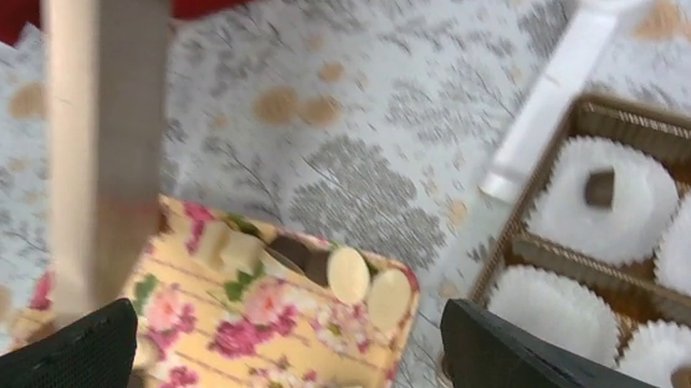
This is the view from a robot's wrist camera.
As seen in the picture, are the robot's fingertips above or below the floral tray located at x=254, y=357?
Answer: above
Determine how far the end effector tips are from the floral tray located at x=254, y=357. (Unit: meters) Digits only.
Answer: 0.239
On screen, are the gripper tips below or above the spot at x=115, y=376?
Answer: above
